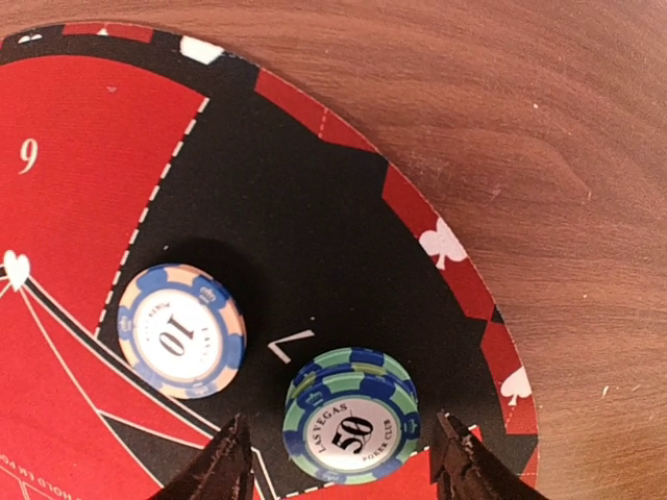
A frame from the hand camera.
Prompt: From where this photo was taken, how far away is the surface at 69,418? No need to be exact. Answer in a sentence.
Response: The surface at 69,418 sits 4in from the camera.

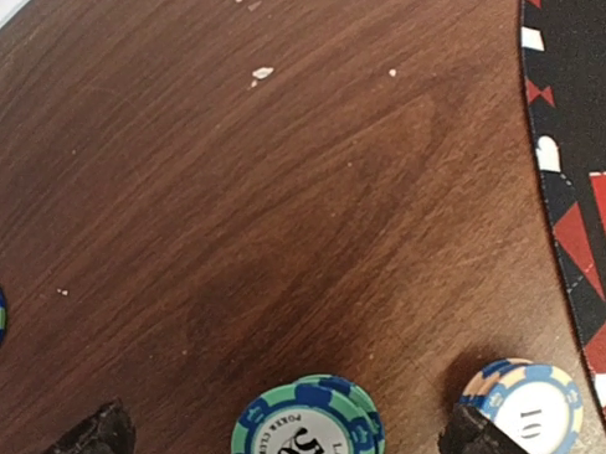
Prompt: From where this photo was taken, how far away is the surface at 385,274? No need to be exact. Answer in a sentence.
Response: The surface at 385,274 sits 6in from the camera.

